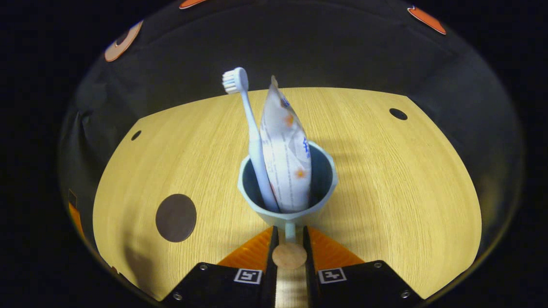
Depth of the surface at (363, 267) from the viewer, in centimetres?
5.6 centimetres from the camera.
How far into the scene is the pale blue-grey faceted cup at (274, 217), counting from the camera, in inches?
It's roughly 4.4 inches from the lens.
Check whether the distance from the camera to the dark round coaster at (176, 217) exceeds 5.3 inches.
Yes.
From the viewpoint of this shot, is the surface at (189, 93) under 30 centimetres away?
No.
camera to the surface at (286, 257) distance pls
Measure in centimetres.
It's roughly 8.7 centimetres from the lens.
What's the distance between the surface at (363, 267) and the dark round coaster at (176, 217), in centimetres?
25.8 centimetres or so.
